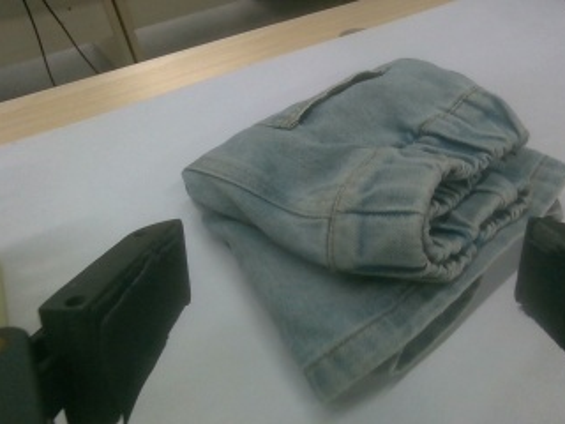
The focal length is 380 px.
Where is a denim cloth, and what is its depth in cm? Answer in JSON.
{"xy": [364, 196], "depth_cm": 17.7}
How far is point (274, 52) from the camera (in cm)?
41.5
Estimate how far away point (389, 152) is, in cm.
19.7
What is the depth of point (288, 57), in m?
0.37
